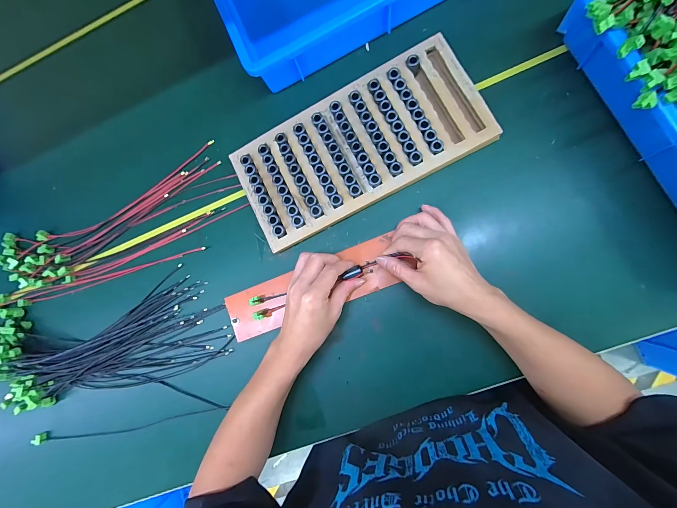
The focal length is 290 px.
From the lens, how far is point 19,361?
0.48 m

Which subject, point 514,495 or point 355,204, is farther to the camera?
point 355,204

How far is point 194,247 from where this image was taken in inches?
18.67

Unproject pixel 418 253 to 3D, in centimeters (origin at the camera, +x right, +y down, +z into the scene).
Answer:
(9.4, -0.1, 34.2)

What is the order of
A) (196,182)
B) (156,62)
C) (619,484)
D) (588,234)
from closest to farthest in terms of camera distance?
(619,484)
(588,234)
(196,182)
(156,62)

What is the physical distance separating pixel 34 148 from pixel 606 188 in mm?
995

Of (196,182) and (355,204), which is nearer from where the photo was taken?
(355,204)

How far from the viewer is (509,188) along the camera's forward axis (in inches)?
16.18

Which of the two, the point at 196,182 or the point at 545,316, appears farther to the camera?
the point at 196,182

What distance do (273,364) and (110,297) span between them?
0.33 metres

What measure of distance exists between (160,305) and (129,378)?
0.421ft

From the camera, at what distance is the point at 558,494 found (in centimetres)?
21.8

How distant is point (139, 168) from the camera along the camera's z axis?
1.672 ft

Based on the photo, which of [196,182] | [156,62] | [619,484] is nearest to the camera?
[619,484]

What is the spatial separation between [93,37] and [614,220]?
95.1 centimetres

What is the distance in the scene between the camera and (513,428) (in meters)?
0.29

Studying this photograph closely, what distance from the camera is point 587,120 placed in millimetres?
389

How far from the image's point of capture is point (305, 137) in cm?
42.9

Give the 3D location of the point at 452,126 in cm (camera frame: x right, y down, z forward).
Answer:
(16.1, -17.9, 40.7)

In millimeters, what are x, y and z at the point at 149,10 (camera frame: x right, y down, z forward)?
(-364, -468, 556)

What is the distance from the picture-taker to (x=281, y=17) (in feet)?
1.52

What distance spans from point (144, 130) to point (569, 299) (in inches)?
28.01

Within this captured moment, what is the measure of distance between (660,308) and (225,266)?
600mm
